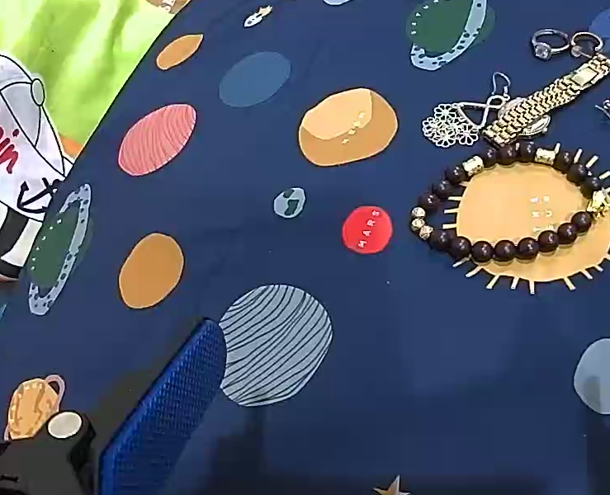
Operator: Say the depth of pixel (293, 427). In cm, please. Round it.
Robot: approx. 16 centimeters
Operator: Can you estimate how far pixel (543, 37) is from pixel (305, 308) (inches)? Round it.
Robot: approx. 7 inches
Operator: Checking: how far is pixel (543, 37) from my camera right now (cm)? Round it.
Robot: approx. 22 centimeters
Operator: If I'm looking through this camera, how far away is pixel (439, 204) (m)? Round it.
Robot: approx. 0.19 meters
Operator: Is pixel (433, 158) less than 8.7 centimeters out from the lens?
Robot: no
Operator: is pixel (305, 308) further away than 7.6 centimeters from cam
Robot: yes
